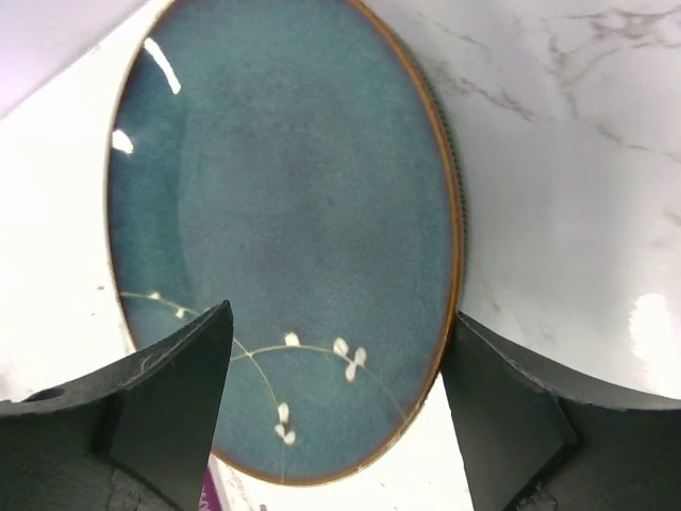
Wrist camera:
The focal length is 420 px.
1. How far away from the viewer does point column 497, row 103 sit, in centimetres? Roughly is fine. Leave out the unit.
15
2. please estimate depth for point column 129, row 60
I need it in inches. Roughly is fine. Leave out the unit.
10
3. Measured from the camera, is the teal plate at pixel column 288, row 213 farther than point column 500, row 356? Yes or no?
yes
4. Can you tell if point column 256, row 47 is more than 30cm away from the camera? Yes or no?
no
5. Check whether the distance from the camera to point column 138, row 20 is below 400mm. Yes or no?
yes
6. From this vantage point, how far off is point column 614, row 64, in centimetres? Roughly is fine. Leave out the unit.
13
